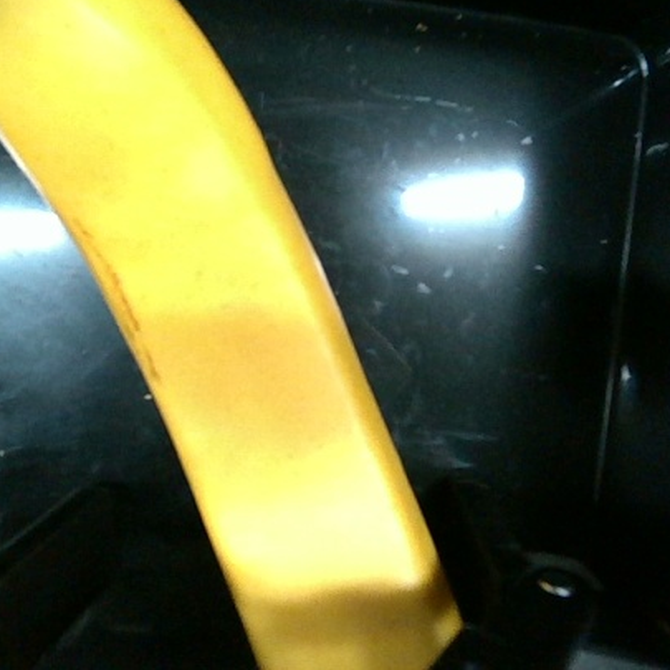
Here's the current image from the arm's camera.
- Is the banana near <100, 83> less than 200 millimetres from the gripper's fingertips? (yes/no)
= yes
